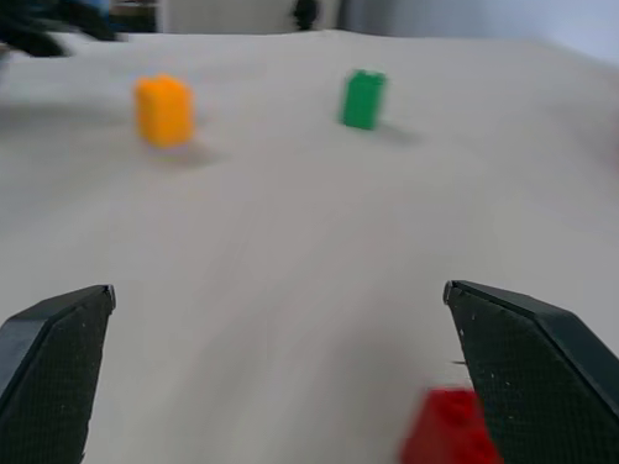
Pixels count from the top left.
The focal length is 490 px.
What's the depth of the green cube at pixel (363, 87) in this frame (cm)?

40.8 cm

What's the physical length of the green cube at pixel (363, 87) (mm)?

47 mm

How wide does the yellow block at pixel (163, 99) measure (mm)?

39 mm

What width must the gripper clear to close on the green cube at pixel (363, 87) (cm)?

3.0 cm

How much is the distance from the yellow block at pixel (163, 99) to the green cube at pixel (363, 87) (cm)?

16.9 cm

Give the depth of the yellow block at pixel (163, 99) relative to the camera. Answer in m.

0.350 m

